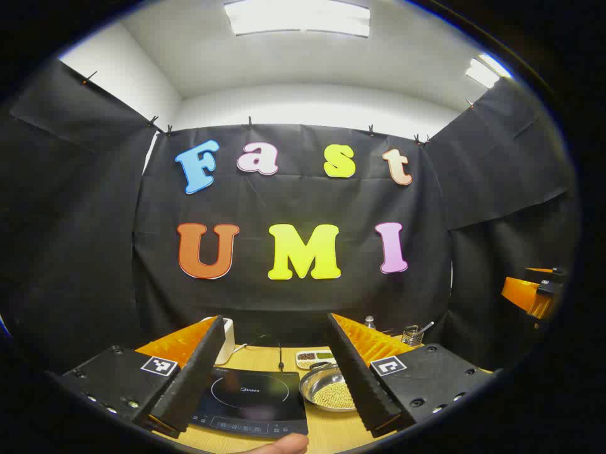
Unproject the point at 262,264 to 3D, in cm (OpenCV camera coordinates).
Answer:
(-18.0, 19.2, 87.7)

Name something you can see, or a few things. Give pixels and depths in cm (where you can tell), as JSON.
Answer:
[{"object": "condiment tray", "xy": [314, 358], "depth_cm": 59.4}, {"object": "wooden table", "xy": [338, 429]}, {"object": "shallow steel pot", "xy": [327, 389]}, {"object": "black induction cooktop", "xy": [253, 400]}]

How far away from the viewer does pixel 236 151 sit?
40.74 inches

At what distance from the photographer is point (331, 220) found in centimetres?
98.0

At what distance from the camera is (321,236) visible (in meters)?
0.95

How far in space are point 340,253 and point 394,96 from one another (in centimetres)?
234.9

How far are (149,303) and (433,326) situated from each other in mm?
1470

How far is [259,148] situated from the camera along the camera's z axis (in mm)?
1057

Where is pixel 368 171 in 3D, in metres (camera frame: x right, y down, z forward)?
(0.386, -0.362, 1.080)

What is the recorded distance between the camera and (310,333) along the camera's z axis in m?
0.81

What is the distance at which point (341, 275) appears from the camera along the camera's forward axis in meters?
0.91

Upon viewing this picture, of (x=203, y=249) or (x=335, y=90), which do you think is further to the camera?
(x=335, y=90)

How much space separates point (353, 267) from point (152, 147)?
4.651ft

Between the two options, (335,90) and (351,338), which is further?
(335,90)

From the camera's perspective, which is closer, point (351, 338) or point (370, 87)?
point (351, 338)

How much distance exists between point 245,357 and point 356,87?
297.9 cm

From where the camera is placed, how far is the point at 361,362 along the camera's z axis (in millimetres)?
73

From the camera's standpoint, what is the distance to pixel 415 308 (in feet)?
2.74
